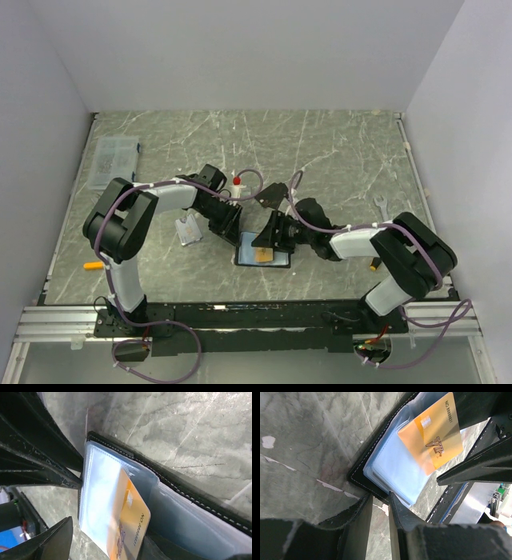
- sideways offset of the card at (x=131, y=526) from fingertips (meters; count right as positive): 0.020
